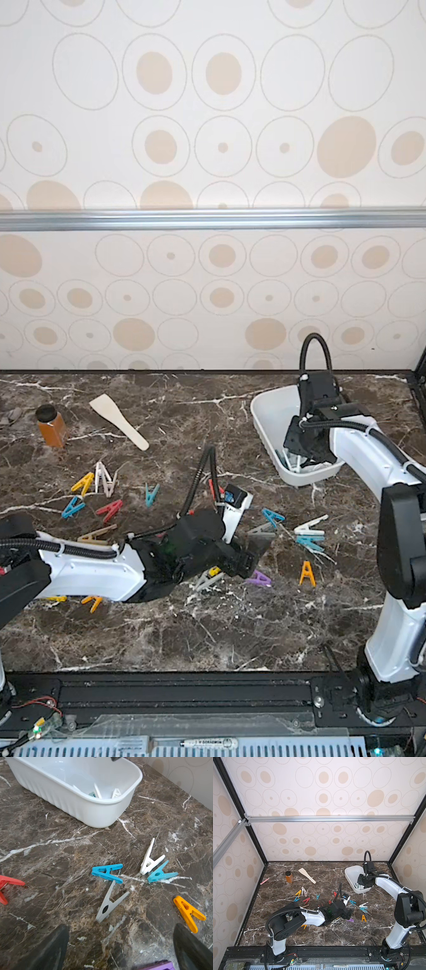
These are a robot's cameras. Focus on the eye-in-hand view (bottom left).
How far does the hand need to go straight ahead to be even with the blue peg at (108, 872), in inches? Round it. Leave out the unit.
4
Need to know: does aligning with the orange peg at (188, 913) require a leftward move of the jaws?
No.
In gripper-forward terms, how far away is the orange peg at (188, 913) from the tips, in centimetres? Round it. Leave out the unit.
6
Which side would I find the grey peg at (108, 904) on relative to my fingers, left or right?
left
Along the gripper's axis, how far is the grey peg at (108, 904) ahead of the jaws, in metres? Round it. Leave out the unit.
0.05
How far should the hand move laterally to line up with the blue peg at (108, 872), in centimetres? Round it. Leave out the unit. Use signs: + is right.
-2
